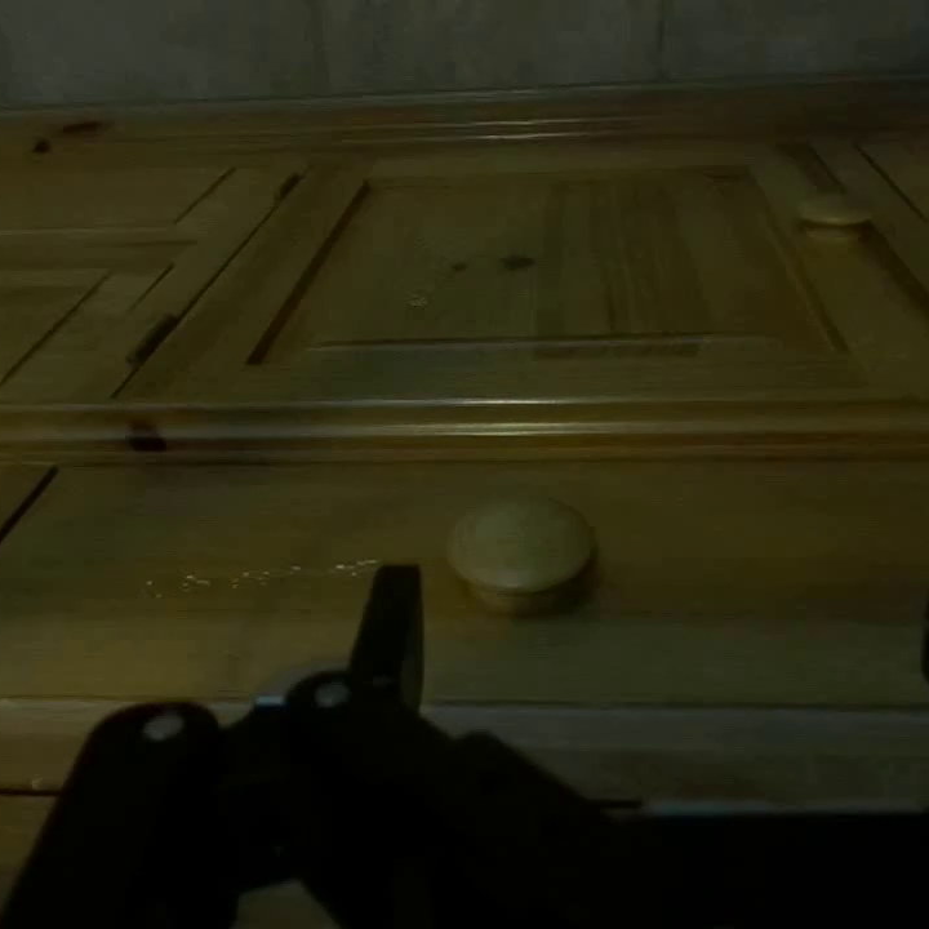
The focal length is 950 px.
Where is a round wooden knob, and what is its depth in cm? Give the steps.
Position in the image: (521, 547)
Opposite edges: (447, 552), (596, 552)
Size in the image = 596 − 447 = 149 px
Real size ≈ 4.6 cm
Depth = focal length × real size ÷ size in the image = 950 × 4.6 ÷ 149 = 29.3 cm
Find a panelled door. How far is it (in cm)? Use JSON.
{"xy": [561, 271], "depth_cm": 53.0}
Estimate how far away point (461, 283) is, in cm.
52.3
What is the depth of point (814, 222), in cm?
55.5
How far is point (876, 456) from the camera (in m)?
0.355
